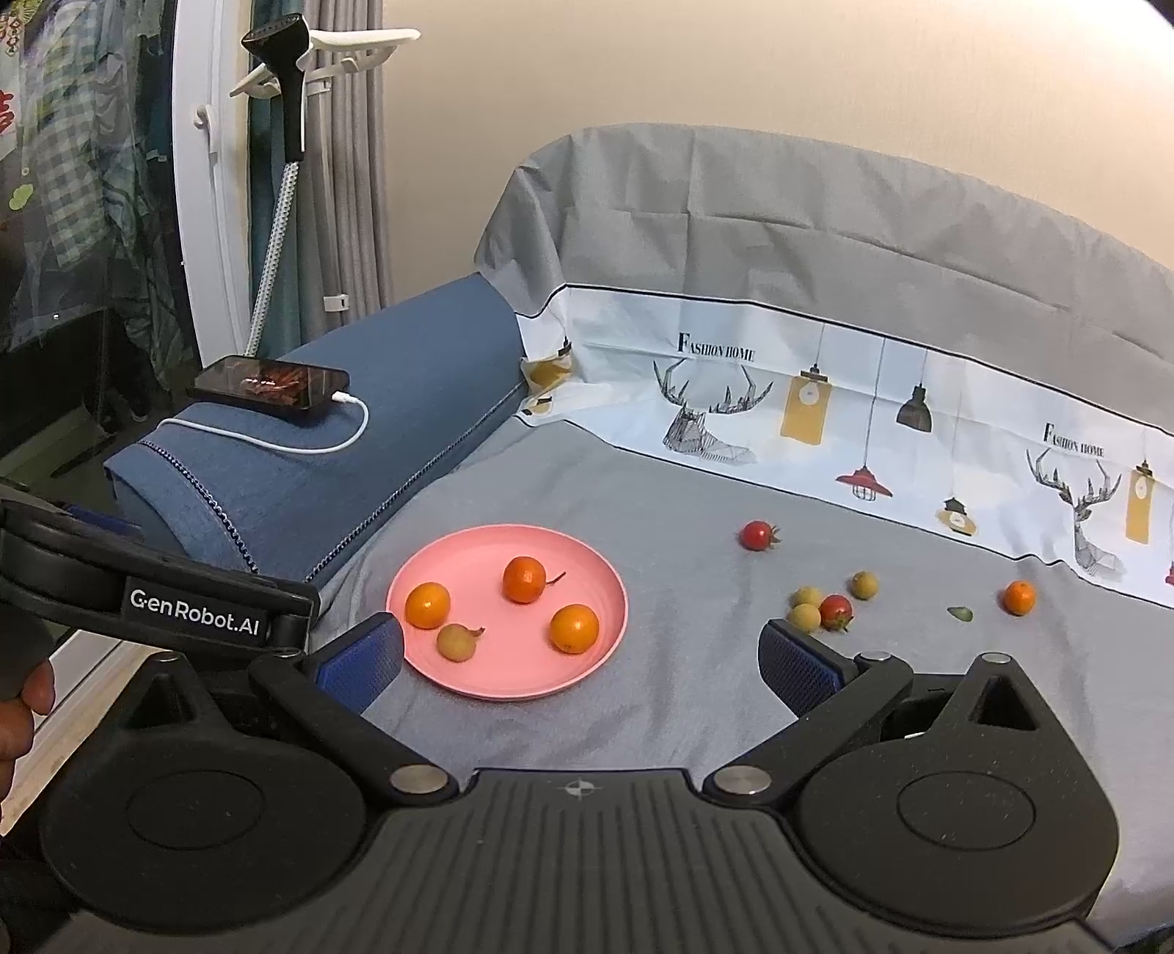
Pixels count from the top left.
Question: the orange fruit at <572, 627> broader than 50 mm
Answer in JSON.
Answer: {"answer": false}

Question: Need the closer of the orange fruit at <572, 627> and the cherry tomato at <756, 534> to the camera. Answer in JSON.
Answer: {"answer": "orange fruit"}

